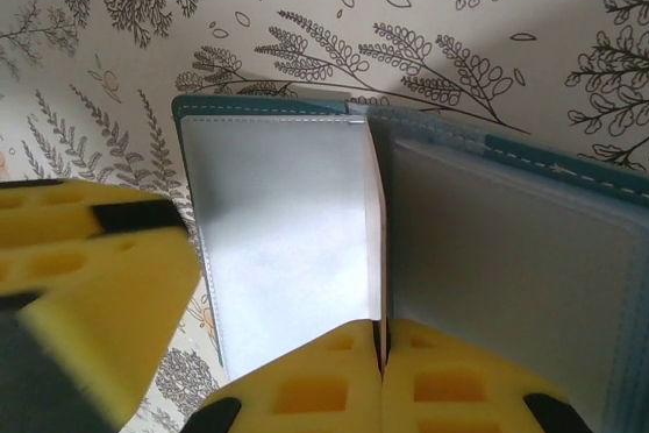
If motion from the pale-blue pocket at (523, 274)'s position to the grey pocket at (279, 240)'s position continued one more equal step, would it end up to the right or left of the grey pocket at (279, 240)? Answer: Left.
Suppose you stand behind the camera facing the same way. Which shoulder, right or left, is the pale-blue pocket at (523, 274) closer to? Answer: Right.
